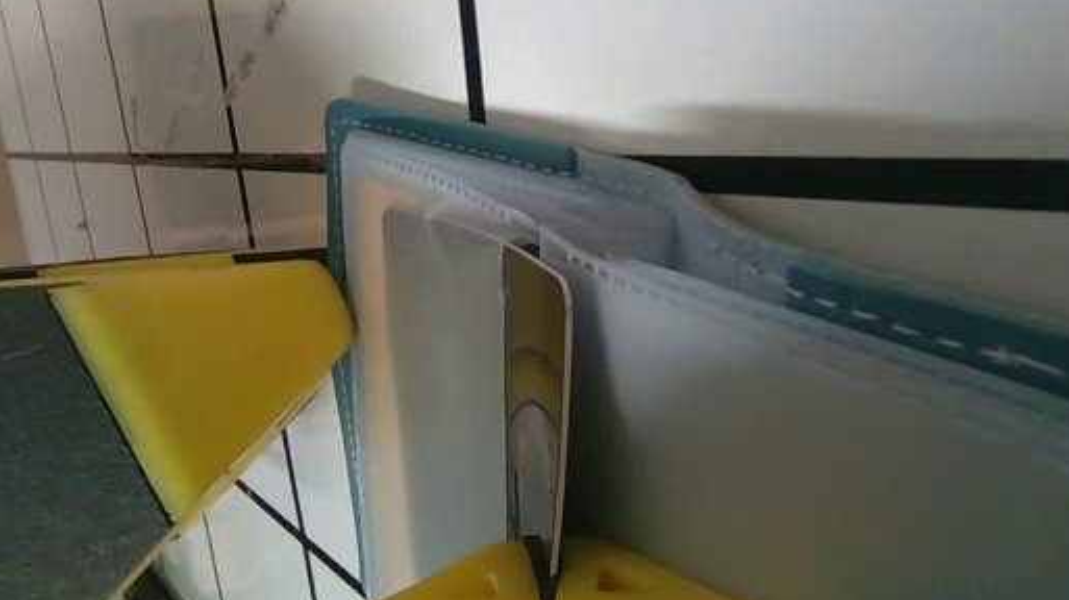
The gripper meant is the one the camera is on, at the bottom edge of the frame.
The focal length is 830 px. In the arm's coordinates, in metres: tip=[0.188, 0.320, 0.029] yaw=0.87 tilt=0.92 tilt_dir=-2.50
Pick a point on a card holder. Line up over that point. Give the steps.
Card holder: pixel (865, 463)
Spot straight below the gripper: (666, 529)
Offset right in the picture ≈ 0.031 m
Offset up in the picture ≈ 0.026 m
Picture right, in the arm's axes = (cos(yaw), sin(yaw)) = (cos(0.87), sin(0.87)) = (0.645, 0.764)
Picture up, in the arm's axes = (-sin(yaw), cos(yaw)) = (-0.764, 0.645)
Move = offset right × picture right + offset up × picture up = 0.031 × (0.645, 0.764) + 0.026 × (-0.764, 0.645) = (0.000, 0.040) m
New position = tip + move = (0.188, 0.320) + (0.000, 0.040) = (0.188, 0.360) m
Length of the move = √(0.000² + 0.040²) = 0.040 m
Lined up to begin with (within 0.02 m)? 0.040 ≥ 0.02, so no
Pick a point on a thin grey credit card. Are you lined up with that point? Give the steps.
Thin grey credit card: pixel (536, 403)
Spot straight below the gripper: (666, 529)
Offset right in the picture ≈ -0.008 m
Offset up in the picture ≈ 0.020 m
Picture right, in the arm's axes = (cos(yaw), sin(yaw)) = (cos(0.87), sin(0.87)) = (0.645, 0.764)
Picture up, in the arm's axes = (-sin(yaw), cos(yaw)) = (-0.764, 0.645)
Move = offset right × picture right + offset up × picture up = -0.008 × (0.645, 0.764) + 0.020 × (-0.764, 0.645) = (-0.020, 0.007) m
New position = tip + move = (0.188, 0.320) + (-0.020, 0.007) = (0.168, 0.327) m
Length of the move = √((-0.020)² + 0.007²) = 0.021 m
Lined up (within 0.02 m)? 0.021 ≥ 0.02, so no
